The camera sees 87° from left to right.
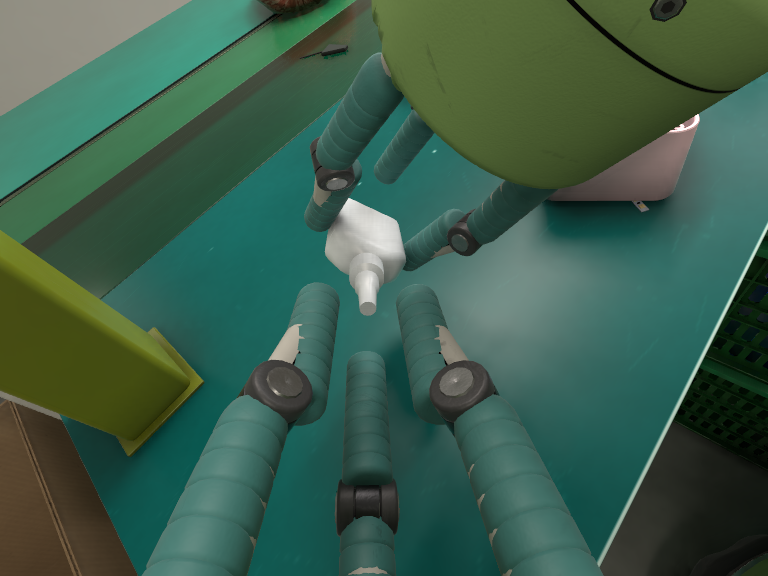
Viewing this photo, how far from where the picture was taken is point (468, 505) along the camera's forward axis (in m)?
0.187

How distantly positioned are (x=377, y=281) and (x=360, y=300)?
14 mm

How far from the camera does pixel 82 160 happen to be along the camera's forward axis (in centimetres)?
55.1

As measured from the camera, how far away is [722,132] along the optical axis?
11.00 inches

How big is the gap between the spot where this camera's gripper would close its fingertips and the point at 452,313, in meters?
0.131

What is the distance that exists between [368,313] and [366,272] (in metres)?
0.020

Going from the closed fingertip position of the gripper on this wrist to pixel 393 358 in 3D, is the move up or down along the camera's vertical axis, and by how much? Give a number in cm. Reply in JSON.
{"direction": "down", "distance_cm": 2.5}

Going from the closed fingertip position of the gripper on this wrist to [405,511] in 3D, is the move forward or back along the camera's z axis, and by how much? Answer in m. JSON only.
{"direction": "forward", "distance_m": 0.064}

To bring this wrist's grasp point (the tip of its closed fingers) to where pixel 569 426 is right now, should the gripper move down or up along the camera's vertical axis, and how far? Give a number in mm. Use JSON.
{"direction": "down", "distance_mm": 49}

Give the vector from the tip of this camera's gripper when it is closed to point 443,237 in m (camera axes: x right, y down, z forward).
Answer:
(0.030, -0.039, 0.039)

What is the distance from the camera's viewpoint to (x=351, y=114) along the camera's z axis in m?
0.116

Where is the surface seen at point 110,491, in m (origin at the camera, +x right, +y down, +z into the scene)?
(-0.164, 0.122, 0.241)

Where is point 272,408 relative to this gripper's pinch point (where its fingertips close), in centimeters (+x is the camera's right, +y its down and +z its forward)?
(-1.7, 0.6, -4.9)

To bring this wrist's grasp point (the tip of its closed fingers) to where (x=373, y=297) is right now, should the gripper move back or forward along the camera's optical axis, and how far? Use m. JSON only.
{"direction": "forward", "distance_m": 0.019}

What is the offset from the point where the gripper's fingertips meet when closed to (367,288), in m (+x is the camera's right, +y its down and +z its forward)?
(-0.001, -0.018, 0.022)

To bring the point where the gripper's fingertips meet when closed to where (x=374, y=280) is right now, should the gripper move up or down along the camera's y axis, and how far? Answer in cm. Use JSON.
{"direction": "up", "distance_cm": 2.1}

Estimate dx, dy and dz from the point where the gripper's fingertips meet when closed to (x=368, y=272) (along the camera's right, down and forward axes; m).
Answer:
(-0.001, -0.024, 0.030)

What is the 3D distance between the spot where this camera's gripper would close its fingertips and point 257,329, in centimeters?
17.9

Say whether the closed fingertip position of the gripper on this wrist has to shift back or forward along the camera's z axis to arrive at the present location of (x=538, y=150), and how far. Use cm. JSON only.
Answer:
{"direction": "back", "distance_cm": 4.1}
